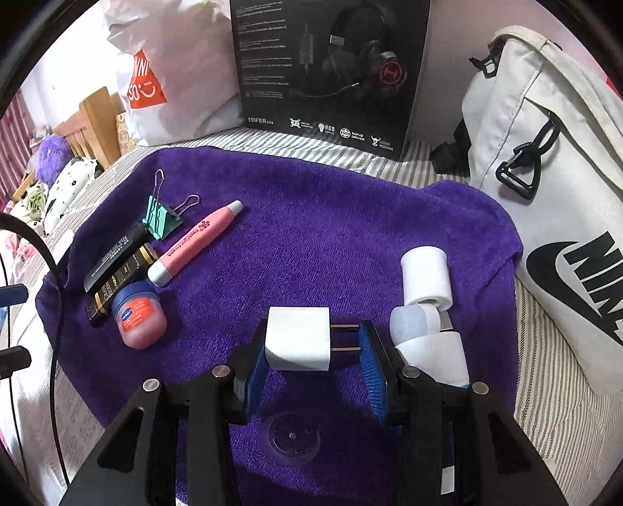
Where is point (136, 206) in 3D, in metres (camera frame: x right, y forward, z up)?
(-0.178, 0.182, 0.058)

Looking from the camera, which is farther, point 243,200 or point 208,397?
point 243,200

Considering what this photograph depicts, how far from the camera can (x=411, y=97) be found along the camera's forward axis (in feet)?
0.564

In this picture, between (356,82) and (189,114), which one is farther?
(189,114)

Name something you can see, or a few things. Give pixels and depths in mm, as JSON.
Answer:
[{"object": "clip", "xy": [160, 218], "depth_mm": 160}, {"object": "white plug", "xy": [298, 339], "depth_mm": 100}, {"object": "towel", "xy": [331, 234], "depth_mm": 166}]

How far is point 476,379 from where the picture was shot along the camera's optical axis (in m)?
0.101

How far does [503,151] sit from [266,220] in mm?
184

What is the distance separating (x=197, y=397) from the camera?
6.1 cm

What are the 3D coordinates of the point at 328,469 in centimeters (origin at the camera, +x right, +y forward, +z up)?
(0.6, 8.7, -10.1)

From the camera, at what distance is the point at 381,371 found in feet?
0.259

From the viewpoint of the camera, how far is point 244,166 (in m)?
0.176

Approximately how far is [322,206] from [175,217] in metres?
0.118

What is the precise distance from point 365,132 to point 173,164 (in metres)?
0.202

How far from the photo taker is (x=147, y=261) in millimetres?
145

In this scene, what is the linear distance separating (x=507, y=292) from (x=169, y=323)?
20.9 centimetres

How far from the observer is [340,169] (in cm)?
15.9

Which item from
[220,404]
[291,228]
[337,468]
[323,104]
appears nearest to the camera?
[220,404]

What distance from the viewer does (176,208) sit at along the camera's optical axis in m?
0.186
